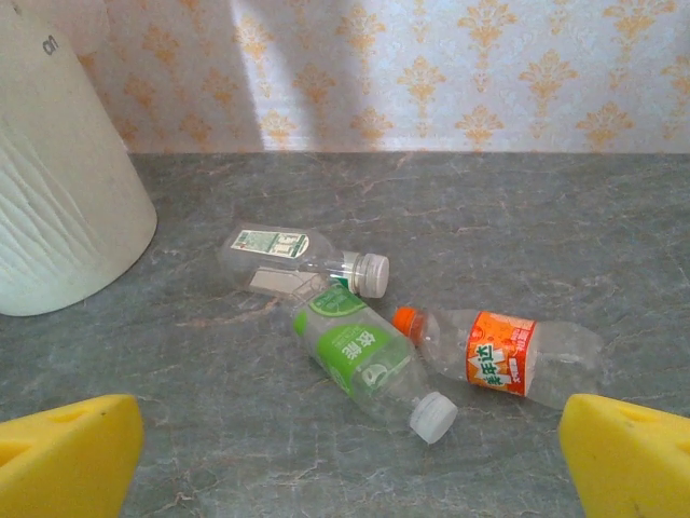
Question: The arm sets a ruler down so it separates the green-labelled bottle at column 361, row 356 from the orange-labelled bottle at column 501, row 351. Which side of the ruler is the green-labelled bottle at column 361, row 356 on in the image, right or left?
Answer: left

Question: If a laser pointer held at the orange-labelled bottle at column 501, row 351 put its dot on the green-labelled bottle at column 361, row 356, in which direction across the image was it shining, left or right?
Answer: left

